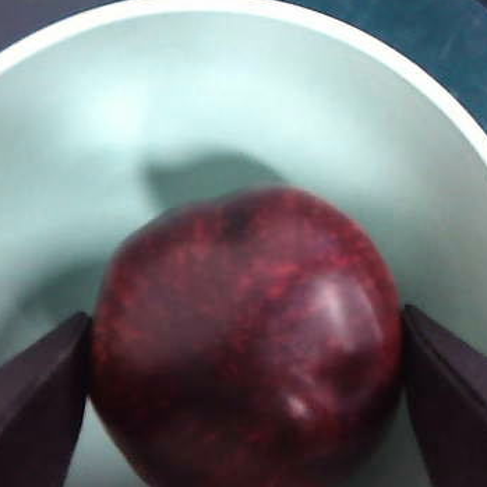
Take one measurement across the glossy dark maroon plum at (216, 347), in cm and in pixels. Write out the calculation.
Actual size ≈ 5.0 cm
Endpoints: (92, 347), (399, 347)
Size in pixels = 399 - 92 = 307 px
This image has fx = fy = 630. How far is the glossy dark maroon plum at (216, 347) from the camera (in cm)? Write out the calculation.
Distance = focal length · actual size / size in pixels = 630 · 5.0 / 307 = 10.3 cm
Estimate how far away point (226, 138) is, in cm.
15.4
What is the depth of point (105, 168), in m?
0.155
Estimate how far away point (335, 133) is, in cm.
14.0
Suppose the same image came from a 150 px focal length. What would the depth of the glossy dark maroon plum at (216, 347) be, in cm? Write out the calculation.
Distance = focal length · actual size / size in pixels = 150 · 5.0 / 307 = 2.4 cm
